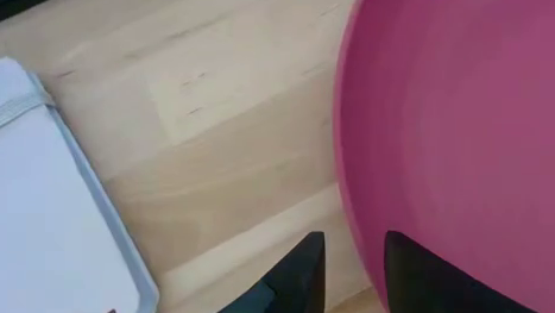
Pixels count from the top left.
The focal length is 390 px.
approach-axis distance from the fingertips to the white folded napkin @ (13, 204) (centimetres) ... 6.1
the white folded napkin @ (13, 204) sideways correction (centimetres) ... left by 14.6
